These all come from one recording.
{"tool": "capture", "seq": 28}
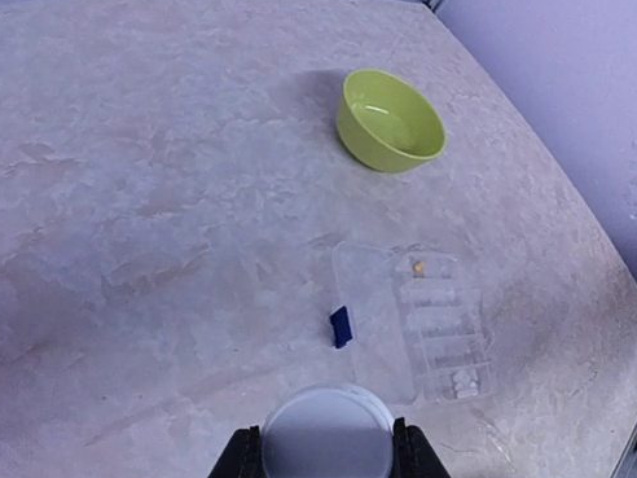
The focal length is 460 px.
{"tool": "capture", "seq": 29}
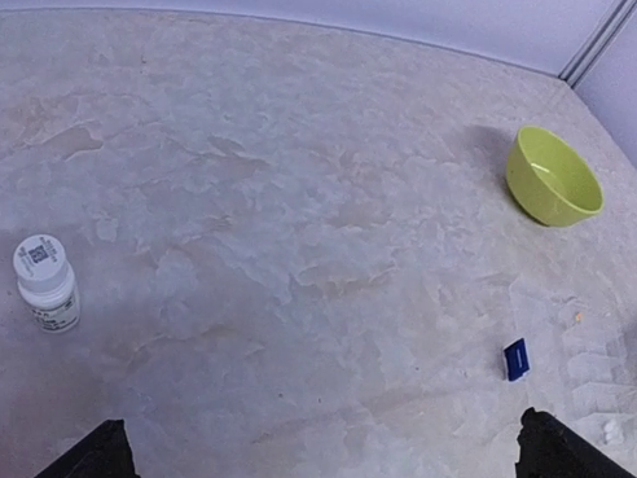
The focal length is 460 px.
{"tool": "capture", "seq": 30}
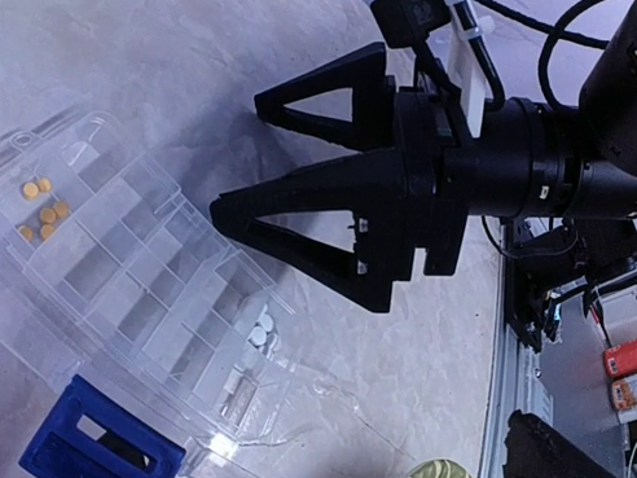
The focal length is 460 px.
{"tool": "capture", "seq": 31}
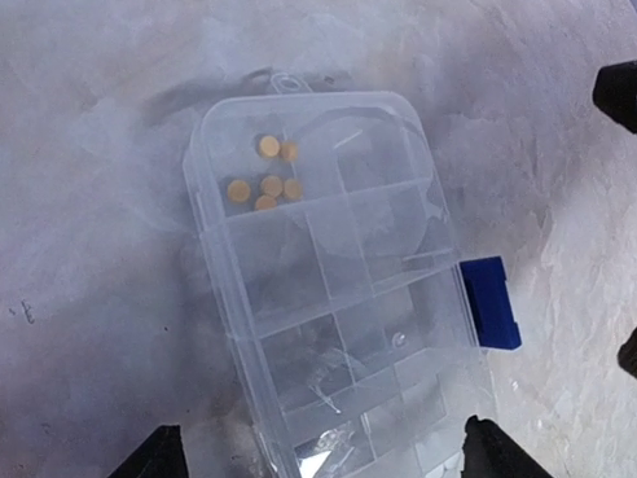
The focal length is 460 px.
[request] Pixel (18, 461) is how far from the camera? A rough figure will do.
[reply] About 0.08 m.
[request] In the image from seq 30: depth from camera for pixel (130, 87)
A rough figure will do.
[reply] The camera is 0.19 m from pixel (130, 87).
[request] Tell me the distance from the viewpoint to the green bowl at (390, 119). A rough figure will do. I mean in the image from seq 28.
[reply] It's 0.46 m away.
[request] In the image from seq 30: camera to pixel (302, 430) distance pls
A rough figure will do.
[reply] About 0.19 m.
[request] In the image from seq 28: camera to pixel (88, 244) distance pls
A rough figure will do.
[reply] Roughly 0.28 m.
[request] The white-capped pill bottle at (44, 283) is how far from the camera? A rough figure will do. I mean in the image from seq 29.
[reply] Maybe 0.18 m.
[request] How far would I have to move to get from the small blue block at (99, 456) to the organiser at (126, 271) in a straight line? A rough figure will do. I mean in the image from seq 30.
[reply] That's roughly 0.10 m.
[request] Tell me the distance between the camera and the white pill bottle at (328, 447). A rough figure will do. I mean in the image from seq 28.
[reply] About 0.09 m.
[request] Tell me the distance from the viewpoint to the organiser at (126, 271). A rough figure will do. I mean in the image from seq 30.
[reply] Estimated at 0.16 m.
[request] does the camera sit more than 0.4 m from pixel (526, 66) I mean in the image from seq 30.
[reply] yes
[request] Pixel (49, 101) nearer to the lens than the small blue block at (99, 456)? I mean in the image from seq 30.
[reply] no
